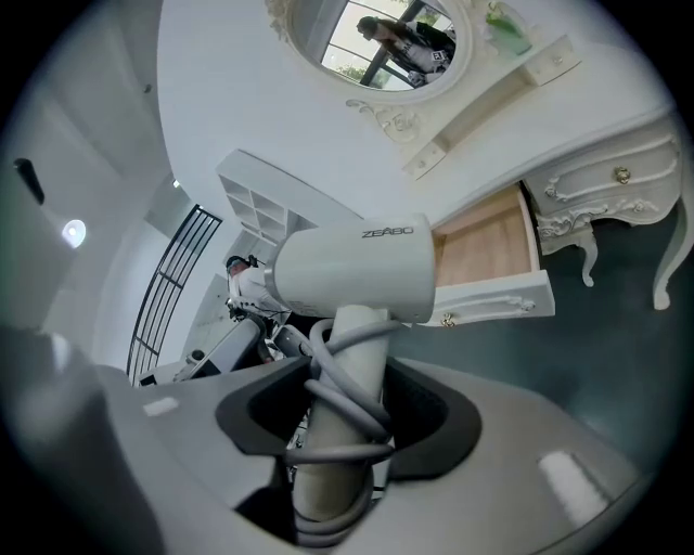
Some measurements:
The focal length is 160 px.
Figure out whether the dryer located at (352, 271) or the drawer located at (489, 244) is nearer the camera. That would be the dryer.
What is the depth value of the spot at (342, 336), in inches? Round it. It's roughly 4 inches from the lens.
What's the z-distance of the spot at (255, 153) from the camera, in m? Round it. About 0.87 metres.
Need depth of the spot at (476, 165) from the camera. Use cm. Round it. Approximately 28 centimetres.
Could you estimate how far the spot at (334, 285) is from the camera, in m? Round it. Its depth is about 0.10 metres.
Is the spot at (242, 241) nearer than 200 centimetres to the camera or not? no
